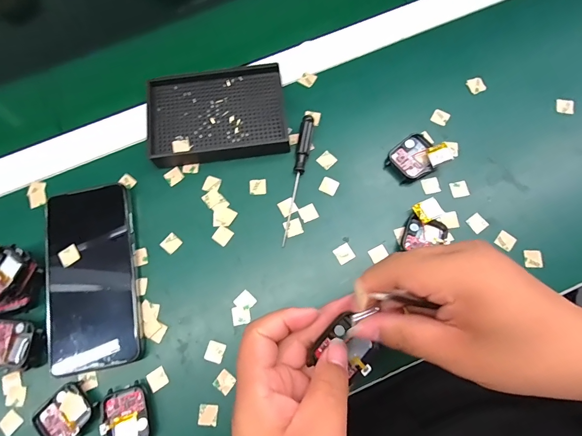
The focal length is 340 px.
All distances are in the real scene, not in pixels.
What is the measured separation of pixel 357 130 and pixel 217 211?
16.4 centimetres

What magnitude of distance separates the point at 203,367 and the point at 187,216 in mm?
138

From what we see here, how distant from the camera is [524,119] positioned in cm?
35.2

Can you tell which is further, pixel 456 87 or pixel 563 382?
pixel 456 87

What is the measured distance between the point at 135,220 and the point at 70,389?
5.99 inches

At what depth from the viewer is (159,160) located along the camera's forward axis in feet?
1.104

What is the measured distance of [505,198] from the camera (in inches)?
13.00

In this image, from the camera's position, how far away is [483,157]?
1.118ft

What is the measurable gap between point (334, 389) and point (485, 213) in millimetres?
227

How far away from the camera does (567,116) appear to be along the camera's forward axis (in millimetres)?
348

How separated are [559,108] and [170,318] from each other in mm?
434

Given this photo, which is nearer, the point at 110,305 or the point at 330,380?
the point at 330,380

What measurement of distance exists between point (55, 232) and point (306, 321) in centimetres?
25.6

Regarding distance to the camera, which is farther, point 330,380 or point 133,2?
point 133,2

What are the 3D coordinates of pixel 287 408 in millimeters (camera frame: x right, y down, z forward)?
(-2, 111, 200)

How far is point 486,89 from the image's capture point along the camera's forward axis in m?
0.359

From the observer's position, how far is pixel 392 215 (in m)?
0.328

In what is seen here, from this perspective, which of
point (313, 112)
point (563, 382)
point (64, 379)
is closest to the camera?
point (563, 382)

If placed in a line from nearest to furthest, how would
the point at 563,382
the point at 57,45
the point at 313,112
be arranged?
the point at 563,382
the point at 313,112
the point at 57,45

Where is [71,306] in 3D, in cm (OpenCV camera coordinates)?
(-19.3, 7.7, 30.1)

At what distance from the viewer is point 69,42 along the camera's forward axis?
1.729m

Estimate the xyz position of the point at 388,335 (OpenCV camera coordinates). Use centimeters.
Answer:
(5.9, 7.1, 20.8)

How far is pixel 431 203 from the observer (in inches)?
12.44
